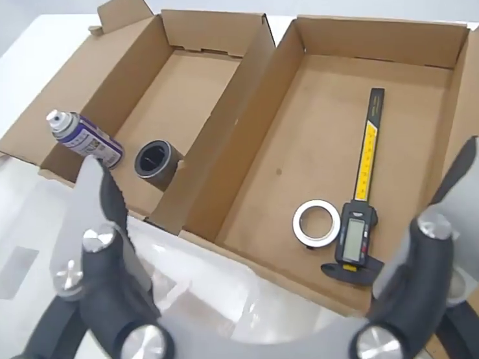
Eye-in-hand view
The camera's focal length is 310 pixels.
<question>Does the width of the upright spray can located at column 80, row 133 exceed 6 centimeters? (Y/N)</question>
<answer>N</answer>
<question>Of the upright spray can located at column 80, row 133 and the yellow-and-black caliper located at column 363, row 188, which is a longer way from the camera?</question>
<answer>upright spray can</answer>
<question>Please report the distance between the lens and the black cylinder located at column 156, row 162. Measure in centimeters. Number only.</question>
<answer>38.1</answer>
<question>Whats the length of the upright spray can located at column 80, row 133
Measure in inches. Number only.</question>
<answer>4.4</answer>
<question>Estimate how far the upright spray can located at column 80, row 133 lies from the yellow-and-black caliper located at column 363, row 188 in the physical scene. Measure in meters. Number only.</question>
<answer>0.360</answer>
